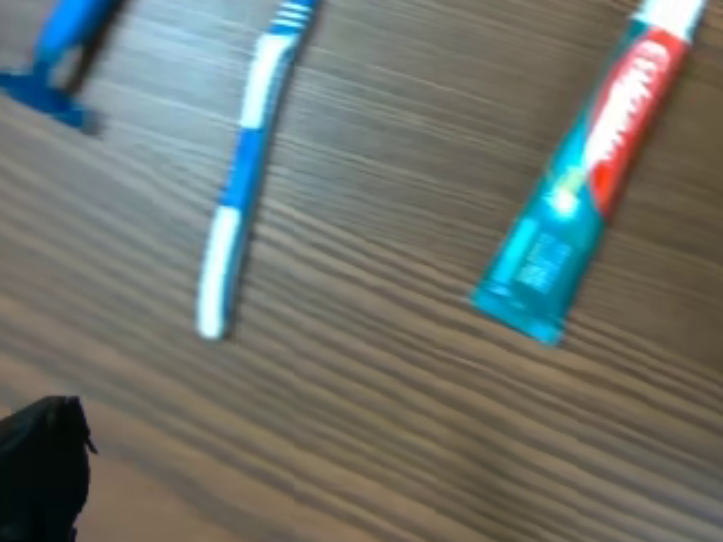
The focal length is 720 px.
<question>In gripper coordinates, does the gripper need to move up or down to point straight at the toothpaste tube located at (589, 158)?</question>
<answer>down</answer>
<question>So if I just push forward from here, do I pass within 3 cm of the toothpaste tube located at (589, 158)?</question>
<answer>nope</answer>
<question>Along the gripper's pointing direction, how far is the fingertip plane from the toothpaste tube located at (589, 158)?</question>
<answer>167 mm</answer>
